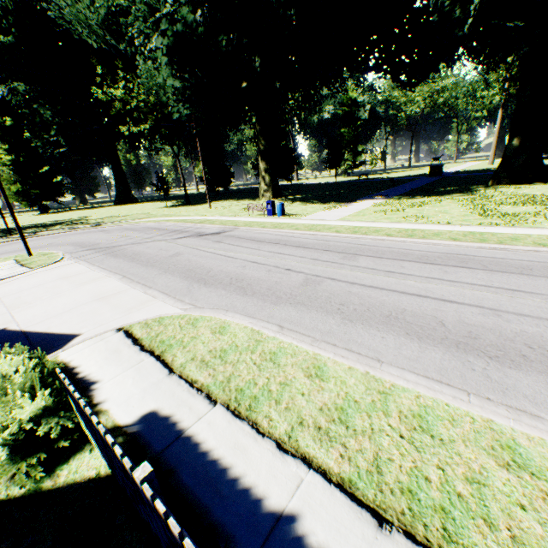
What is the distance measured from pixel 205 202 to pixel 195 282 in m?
34.2

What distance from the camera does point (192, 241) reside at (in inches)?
655

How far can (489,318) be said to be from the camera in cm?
605

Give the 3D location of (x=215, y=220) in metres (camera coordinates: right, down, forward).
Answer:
(-4.88, -4.46, 22.81)

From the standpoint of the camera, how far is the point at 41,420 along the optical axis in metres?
4.18

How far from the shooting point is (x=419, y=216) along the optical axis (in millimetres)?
16859

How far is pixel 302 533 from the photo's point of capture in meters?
2.76

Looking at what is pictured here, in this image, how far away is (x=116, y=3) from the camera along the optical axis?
22812mm

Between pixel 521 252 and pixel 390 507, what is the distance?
1058 centimetres

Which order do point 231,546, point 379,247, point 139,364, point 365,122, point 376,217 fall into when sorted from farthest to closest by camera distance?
point 365,122 → point 376,217 → point 379,247 → point 139,364 → point 231,546

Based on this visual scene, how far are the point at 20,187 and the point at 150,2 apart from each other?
155 feet

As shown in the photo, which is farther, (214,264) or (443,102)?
(443,102)

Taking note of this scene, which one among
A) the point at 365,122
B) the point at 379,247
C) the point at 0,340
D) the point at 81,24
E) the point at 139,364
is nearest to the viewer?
the point at 139,364

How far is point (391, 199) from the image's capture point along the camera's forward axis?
24.5 metres

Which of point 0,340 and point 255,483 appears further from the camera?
point 0,340

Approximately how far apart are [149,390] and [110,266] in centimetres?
1015

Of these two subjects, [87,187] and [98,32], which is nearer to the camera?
[98,32]

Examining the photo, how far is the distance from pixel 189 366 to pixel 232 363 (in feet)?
2.81

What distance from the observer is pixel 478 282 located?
777 cm

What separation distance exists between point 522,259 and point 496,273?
1.77 m

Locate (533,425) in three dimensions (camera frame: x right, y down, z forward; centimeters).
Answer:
(350, 204, 369)

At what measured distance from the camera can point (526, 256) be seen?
9.22 m

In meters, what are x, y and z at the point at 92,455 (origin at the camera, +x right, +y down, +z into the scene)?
(-2.59, 2.59, 3.90)
